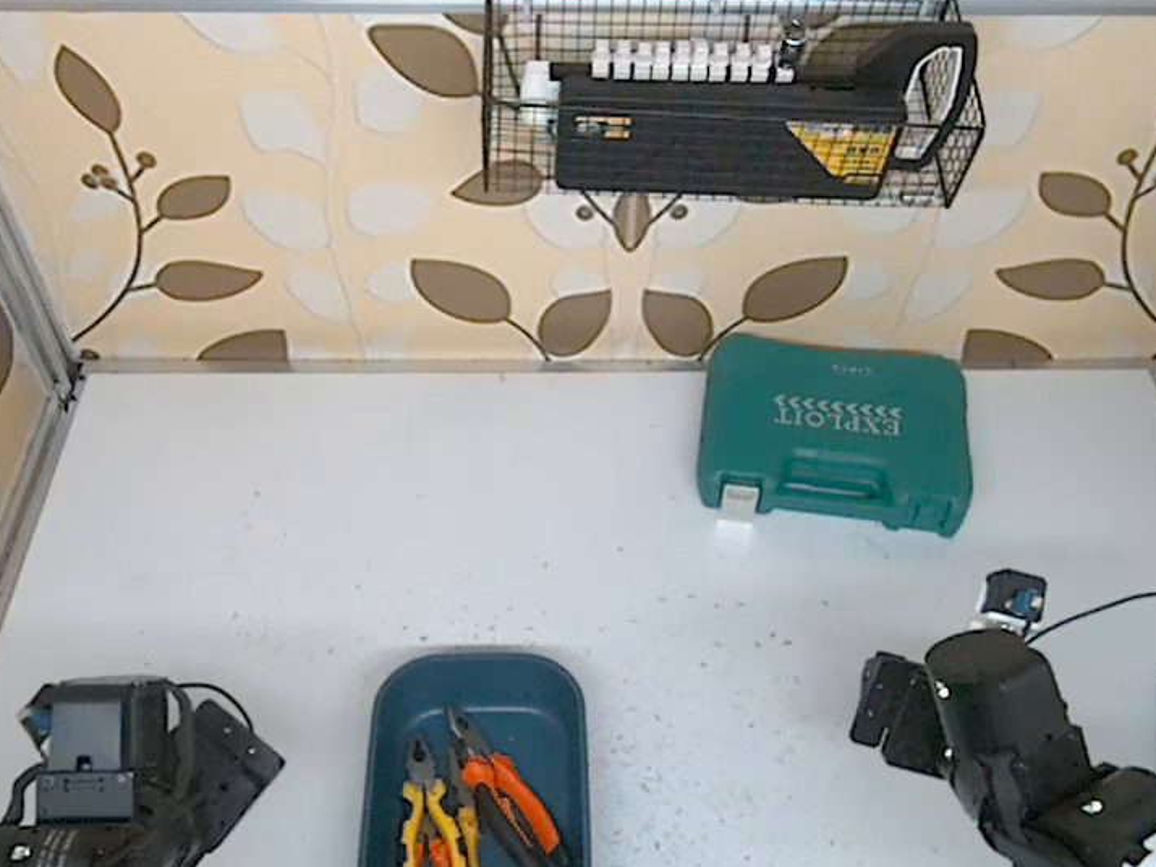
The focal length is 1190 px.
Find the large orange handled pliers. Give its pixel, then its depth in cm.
(505, 796), 91.7 cm
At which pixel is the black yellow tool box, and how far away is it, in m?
(831, 130), 0.853 m
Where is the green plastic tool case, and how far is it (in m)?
(786, 425), 1.122 m
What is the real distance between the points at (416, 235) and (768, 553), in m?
0.45
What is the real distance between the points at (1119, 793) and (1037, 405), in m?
0.65
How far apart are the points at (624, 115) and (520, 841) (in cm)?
52.9
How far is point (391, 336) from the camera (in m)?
1.24
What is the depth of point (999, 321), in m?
1.23
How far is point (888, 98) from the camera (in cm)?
84.7
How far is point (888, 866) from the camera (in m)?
0.90
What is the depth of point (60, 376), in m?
1.26
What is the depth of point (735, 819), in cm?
92.4
